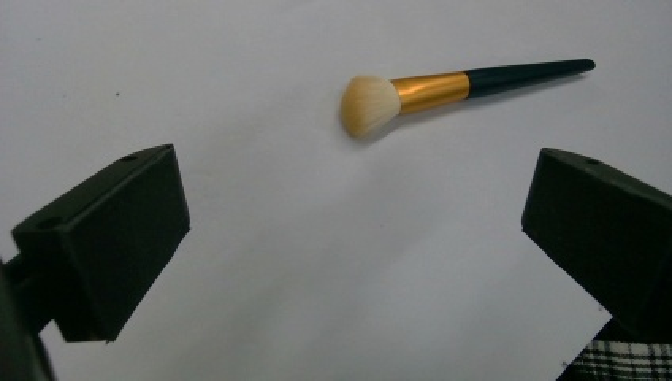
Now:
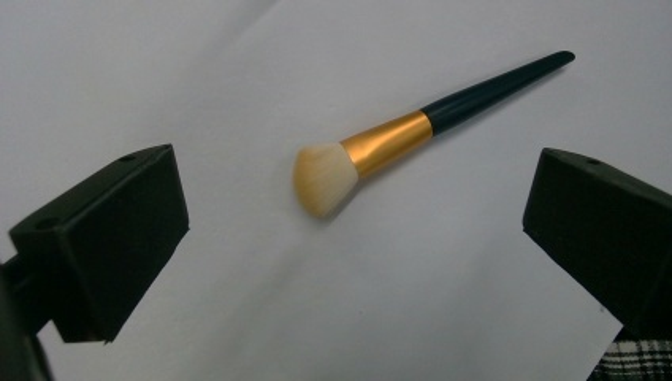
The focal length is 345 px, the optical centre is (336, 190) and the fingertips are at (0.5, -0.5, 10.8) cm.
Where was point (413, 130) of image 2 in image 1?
[453, 84]
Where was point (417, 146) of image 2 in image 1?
[454, 101]
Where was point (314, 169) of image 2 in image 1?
[366, 86]
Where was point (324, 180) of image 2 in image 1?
[372, 96]
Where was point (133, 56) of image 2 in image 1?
out of view
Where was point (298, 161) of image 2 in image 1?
[351, 82]
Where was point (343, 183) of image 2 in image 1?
[387, 107]
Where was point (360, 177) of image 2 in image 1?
[402, 109]
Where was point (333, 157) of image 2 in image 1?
[383, 84]
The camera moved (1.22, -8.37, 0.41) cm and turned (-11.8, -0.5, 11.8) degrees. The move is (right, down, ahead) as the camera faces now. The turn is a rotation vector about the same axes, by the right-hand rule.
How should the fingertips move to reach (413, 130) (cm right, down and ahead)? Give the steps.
In image 1: (453, 84)
Lens distortion: small
Corrected for the turn = (453, 84) rotated by (11.8, 0.5, -11.8) degrees = (434, -26)
Disparity in y = -26 - 130 = -156 px
Pixels from centre = -26 - 190 = -216 px
Depth = (focal length * move down - pixels from centre * move ahead) / disparity = (345 * (-8.37) - (-216) * 0.41) / (-156) = (-2887.65 - (-88.56)) / (-156) = -2799.09 / (-156) = 17.9 cm
Right of the camera = (x - centre x) * depth / focal length = (413 - 336) * 17.9 / 345 = 4.0 cm
Down from the camera = (y - centre y) * depth / focal length = (130 - 190) * 17.9 / 345 = -3.1 cm
Offset = (right, down, depth) - fingertips = (4.0, -3.1, 17.9) - (0.5, -0.5, 10.8) = (3.5, -2.6, 7.1) cm
Between the fingers? no
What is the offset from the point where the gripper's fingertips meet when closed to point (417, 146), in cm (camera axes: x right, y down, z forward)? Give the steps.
In image 1: (454, 101)
Lens distortion: small
Corrected for the turn = (454, 101) rotated by (11.8, 0.5, -11.8) degrees = (438, -6)
Disparity in y = -6 - 146 = -152 px
Pixels from centre = -6 - 190 = -196 px
Depth = (focal length * move down - pixels from centre * move ahead) / disparity = (345 * (-8.37) - (-196) * 0.41) / (-152) = (-2887.65 - (-80.36)) / (-152) = -2807.29 / (-152) = 18.5 cm
Right of the camera = (x - centre x) * depth / focal length = (417 - 336) * 18.5 / 345 = 4.3 cm
Down from the camera = (y - centre y) * depth / focal length = (146 - 190) * 18.5 / 345 = -2.4 cm
Offset = (right, down, depth) - fingertips = (4.3, -2.4, 18.5) - (0.5, -0.5, 10.8) = (3.8, -1.9, 7.7) cm
Between the fingers? no
